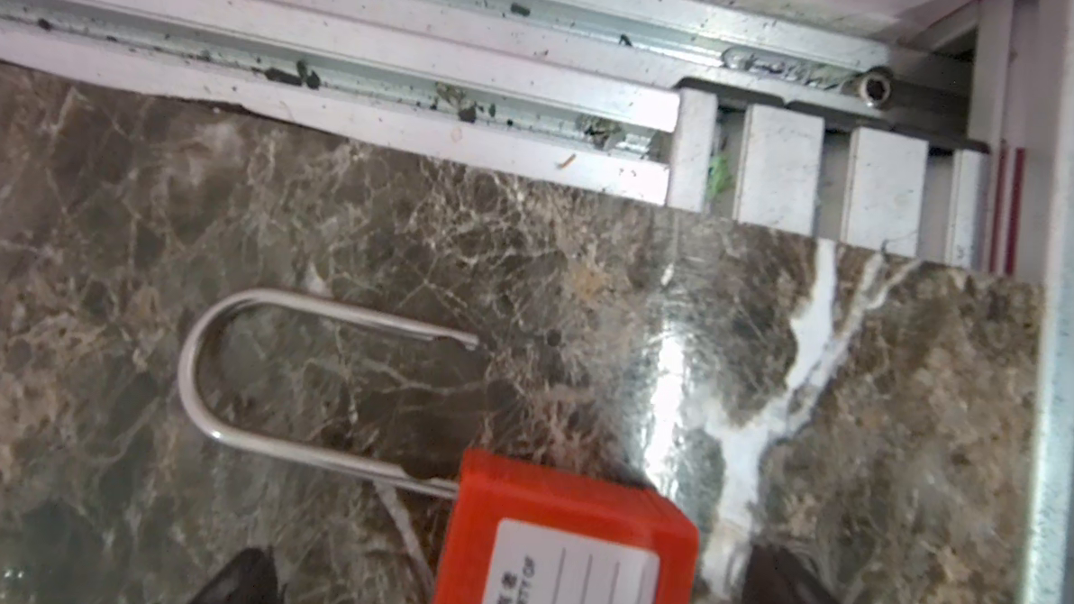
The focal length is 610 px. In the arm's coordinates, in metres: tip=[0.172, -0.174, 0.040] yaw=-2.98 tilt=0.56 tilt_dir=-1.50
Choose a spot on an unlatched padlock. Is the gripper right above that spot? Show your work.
Unlatched padlock: pixel (564, 578)
Where the gripper would land: (498, 545)
Error right in the image: about 0.012 m
Error up in the image: about -0.006 m
Image right, in the arm's axes = (cos(yaw), sin(yaw)) = (cos(-2.98), sin(-2.98)) = (-0.987, -0.161)
Image up, in the arm's axes = (-sin(yaw), cos(yaw)) = (0.161, -0.987)
Move = error right * image right + error up * image up = 0.012 * (-0.987, -0.161) + (-0.006) * (0.161, -0.987) = (-0.013, 0.004) m
New position = tip + move = (0.172, -0.174) + (-0.013, 0.004) = (0.159, -0.170) m
Length of the move = sqrt((-0.013)^2 + 0.004^2) = 0.014 m
Lined up (within 0.02 m)? 0.014 < 0.02, so yes
